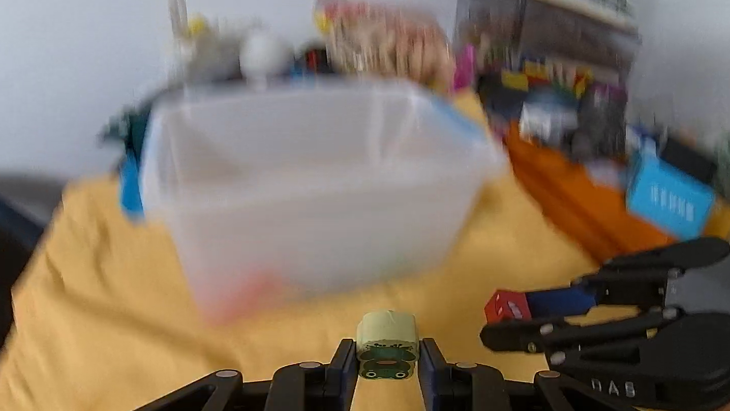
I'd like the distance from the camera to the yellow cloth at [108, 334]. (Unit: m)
0.235 meters
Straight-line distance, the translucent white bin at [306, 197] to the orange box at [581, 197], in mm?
366 millimeters
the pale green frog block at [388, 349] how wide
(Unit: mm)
24 millimeters
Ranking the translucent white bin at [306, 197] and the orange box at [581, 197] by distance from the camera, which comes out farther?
the orange box
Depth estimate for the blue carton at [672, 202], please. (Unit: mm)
313 millimeters
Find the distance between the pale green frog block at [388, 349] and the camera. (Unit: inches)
5.6 inches
